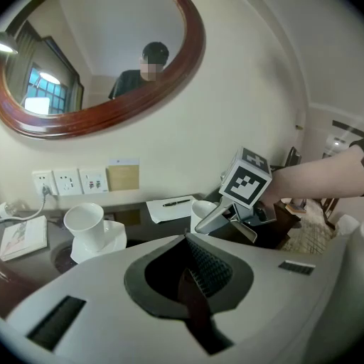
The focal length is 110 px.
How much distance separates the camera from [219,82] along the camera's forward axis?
336 mm

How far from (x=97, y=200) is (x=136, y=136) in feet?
0.853

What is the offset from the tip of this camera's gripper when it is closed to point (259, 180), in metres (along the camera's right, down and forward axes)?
(0.105, -0.052, 0.028)

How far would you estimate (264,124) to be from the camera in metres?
0.591

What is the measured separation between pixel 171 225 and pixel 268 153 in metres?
1.017

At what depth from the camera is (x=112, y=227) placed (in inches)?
10.07

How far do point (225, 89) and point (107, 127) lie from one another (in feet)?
1.610

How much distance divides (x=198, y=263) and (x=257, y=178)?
13.7cm

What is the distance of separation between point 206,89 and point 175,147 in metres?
0.267

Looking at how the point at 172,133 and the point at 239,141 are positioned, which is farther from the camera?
the point at 239,141

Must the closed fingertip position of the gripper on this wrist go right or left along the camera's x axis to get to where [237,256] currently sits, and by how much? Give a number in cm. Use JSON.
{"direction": "right", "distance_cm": 3.0}

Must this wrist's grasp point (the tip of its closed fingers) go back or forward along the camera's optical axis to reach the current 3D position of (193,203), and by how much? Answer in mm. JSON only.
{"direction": "forward", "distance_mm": 181}

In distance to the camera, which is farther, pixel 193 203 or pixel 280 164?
pixel 280 164

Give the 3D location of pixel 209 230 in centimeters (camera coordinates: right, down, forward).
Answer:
(5.8, 10.5, 21.4)

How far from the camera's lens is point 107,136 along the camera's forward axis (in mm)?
267

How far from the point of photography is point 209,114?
385mm

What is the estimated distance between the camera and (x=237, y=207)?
0.568 feet

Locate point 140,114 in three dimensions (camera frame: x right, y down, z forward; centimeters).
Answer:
(-12.9, -20.9, 28.5)

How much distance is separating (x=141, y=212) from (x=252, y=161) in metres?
0.355

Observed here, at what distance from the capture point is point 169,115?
325 millimetres

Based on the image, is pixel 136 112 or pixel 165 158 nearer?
pixel 136 112

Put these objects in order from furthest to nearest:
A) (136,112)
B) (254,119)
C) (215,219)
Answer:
(254,119), (136,112), (215,219)

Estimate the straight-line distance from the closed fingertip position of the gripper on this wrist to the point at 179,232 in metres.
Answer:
0.221

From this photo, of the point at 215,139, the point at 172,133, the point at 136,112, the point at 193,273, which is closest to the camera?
the point at 193,273

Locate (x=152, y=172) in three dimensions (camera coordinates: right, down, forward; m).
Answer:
(-0.109, -0.035, 0.386)

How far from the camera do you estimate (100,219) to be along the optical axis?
0.564ft

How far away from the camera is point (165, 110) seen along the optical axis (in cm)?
31.2
